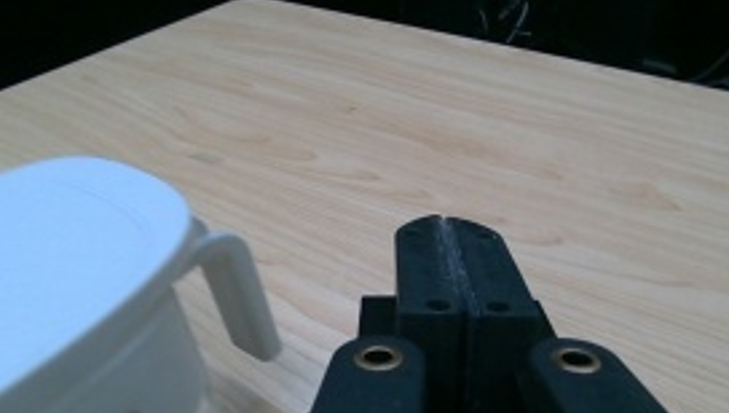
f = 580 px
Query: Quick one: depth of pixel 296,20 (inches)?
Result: About 23.8 in.
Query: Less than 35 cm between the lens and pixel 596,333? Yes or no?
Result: Yes.
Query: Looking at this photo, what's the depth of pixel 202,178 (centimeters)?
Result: About 37.8 cm.
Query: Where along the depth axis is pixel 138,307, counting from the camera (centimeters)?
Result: About 12.6 cm.
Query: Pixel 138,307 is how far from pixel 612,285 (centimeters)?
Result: About 22.9 cm.
